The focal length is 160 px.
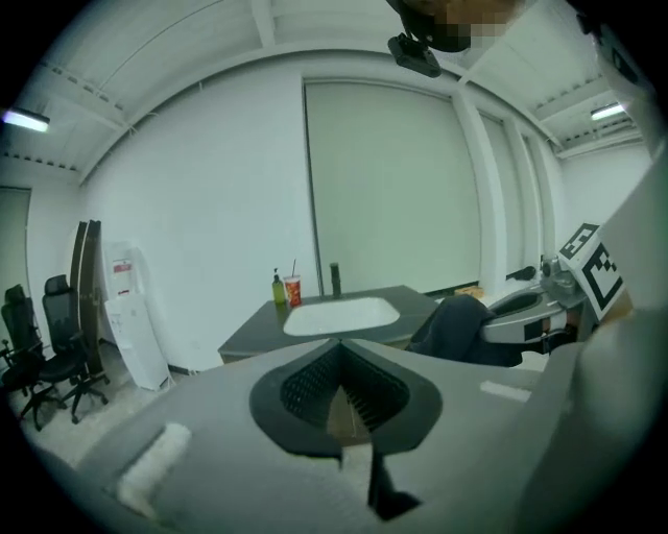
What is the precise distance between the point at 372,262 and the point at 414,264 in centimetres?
35.6

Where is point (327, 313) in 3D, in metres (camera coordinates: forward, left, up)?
(0.736, 0.031, -0.246)

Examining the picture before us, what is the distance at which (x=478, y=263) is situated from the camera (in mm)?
1168

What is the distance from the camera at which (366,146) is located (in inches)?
40.41

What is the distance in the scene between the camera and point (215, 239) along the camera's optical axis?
33.79 inches

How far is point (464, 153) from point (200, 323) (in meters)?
2.655

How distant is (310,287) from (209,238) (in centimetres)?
73.5

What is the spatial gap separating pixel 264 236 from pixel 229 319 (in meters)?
0.624

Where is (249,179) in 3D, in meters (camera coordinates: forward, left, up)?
(0.835, 0.515, 0.511)

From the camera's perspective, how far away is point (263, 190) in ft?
2.784

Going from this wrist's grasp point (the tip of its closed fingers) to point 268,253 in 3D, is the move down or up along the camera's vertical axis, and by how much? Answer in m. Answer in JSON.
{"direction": "up", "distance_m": 0.105}

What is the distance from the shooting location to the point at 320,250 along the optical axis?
1.126 metres

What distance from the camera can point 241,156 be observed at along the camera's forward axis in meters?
0.812

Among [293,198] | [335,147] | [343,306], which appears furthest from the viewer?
[335,147]

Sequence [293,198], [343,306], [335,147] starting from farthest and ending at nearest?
[335,147] → [293,198] → [343,306]

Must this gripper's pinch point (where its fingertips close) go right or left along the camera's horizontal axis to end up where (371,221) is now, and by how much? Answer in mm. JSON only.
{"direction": "right", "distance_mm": 264}

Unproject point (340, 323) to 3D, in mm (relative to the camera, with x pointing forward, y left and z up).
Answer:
(723, -34, -295)

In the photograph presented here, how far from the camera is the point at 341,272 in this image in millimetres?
1149

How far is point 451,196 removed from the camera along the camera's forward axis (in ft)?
3.573

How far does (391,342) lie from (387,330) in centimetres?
4.7

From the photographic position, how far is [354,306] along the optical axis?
73.7cm

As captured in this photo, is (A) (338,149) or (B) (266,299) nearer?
(B) (266,299)

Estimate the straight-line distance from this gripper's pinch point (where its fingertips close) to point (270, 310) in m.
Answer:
0.698

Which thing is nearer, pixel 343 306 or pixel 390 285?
pixel 343 306

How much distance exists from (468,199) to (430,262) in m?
0.699

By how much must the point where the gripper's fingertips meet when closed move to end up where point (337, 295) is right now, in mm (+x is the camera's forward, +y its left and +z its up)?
(681, -12, -116)

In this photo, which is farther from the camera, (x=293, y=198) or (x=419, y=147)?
(x=419, y=147)
